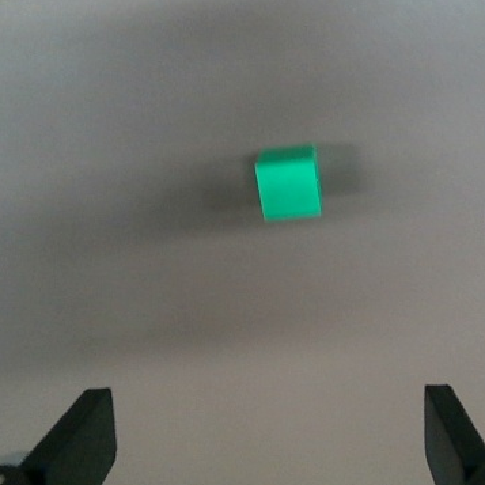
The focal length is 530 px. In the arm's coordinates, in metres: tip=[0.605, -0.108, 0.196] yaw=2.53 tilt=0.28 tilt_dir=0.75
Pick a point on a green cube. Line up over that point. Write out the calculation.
Green cube: at (288, 174)
Where the gripper would land: (300, 193)
Offset right in the picture ≈ -0.007 m
Offset up in the picture ≈ 0.012 m
Picture right, in the arm's axes = (cos(yaw), sin(yaw)) = (cos(2.53), sin(2.53)) = (-0.819, 0.574)
Picture up, in the arm's axes = (-sin(yaw), cos(yaw)) = (-0.574, -0.819)
Move = offset right × picture right + offset up × picture up = -0.007 × (-0.819, 0.574) + 0.012 × (-0.574, -0.819) = (-0.001, -0.014) m
Target = tip + move = (0.605, -0.108) + (-0.001, -0.014) = (0.604, -0.122) m
Length of the move = √((-0.001)² + (-0.014)²) = 0.014 m
Lined up before the move (within 0.02 m)? 0.014 < 0.02, so yes
